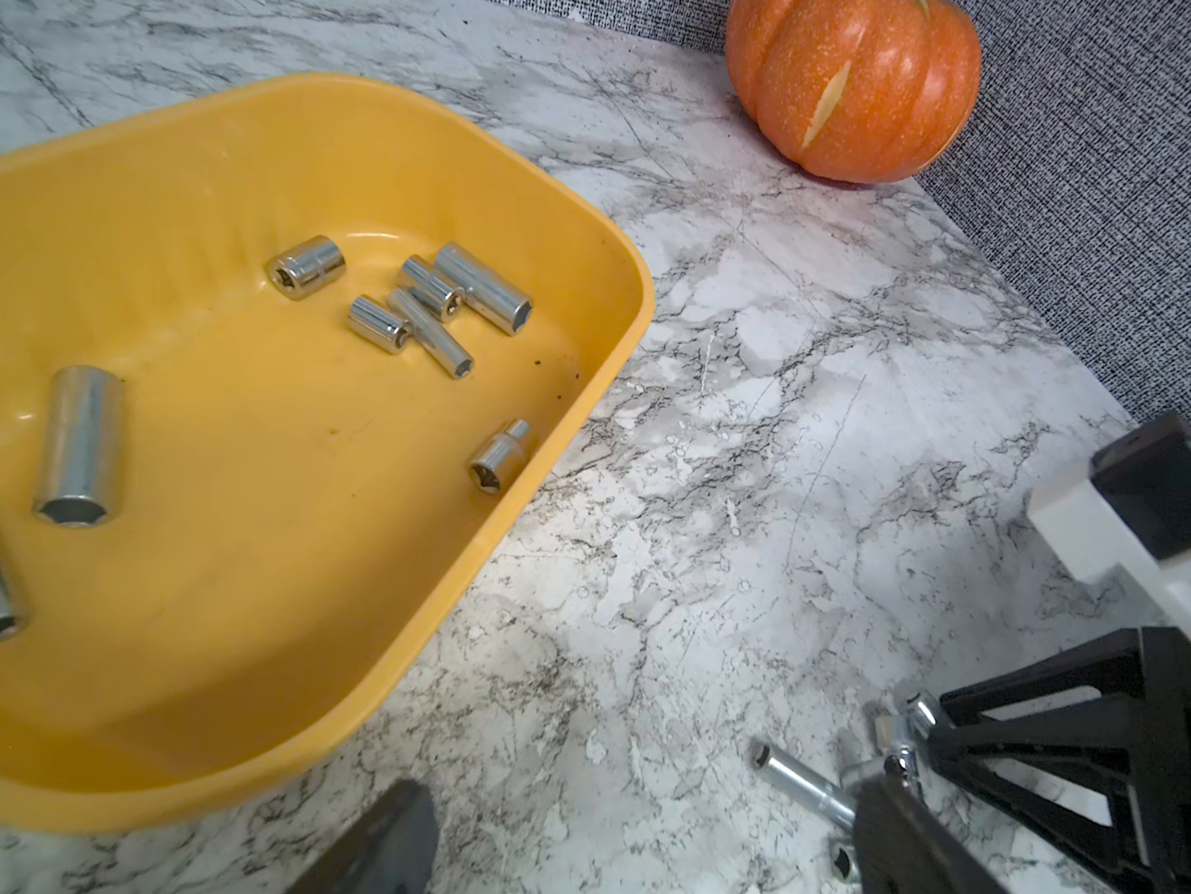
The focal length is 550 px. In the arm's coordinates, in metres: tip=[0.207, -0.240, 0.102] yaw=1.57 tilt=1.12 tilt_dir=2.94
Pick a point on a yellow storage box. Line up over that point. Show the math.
Yellow storage box: pixel (256, 499)
Spot straight below the gripper: (520, 843)
Error right in the picture: about -0.099 m
Error up in the picture: about 0.088 m
Picture right, in the arm's axes = (cos(yaw), sin(yaw)) = (cos(1.57), sin(1.57)) = (0.001, 1.000)
Picture up, in the arm's axes = (-sin(yaw), cos(yaw)) = (-1.000, 0.001)
Move = error right * picture right + error up * picture up = -0.099 * (0.001, 1.000) + 0.088 * (-1.000, 0.001) = (-0.088, -0.099) m
Target = tip + move = (0.207, -0.240) + (-0.088, -0.099) = (0.119, -0.339) m
Distance to move = sqrt((-0.088)^2 + (-0.099)^2) = 0.132 m
Lined up before moving (within 0.02 m)? 0.132 >= 0.02, so no
